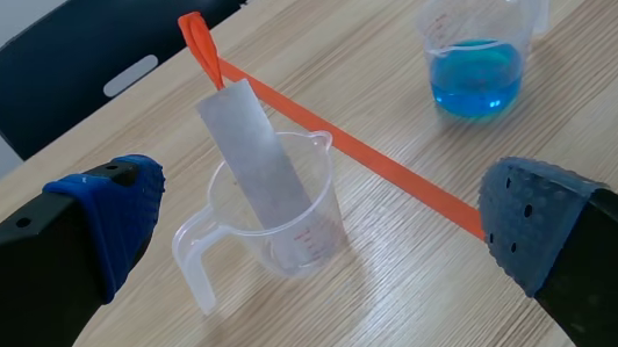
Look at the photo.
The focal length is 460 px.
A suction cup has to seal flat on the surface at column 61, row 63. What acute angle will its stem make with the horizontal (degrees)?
24

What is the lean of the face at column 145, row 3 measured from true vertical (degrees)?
27

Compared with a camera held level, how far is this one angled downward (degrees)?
47

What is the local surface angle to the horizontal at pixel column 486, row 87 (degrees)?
85

